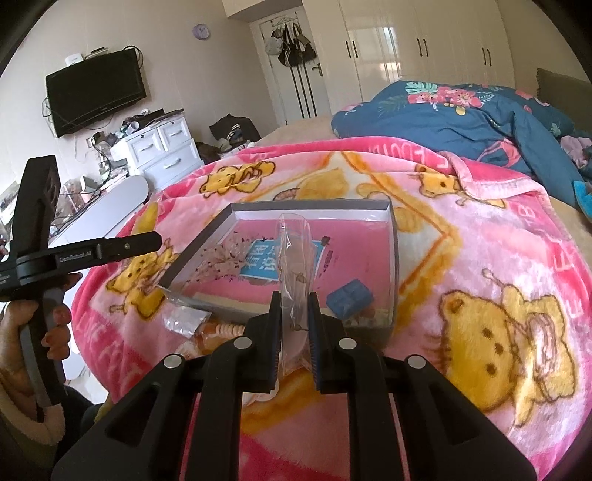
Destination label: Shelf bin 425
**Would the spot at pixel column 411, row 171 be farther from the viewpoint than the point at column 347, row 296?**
yes

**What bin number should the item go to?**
It should go to shelf bin 425.

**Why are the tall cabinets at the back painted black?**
They aren't black; they're white.

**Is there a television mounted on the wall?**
Yes, there is.

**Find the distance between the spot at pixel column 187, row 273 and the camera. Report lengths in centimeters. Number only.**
33.5

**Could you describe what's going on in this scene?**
In a bedroom, a gray-rimmed tray or box with a few small items sits on a pink blanket with yellow cartoon bears. A black gripper reaches in from the bottom, and a hand holds another black device at the left. Behind are a bed with blue floral bedding, white cabinets and a wall-mounted TV.

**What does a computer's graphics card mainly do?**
It renders images for the display.

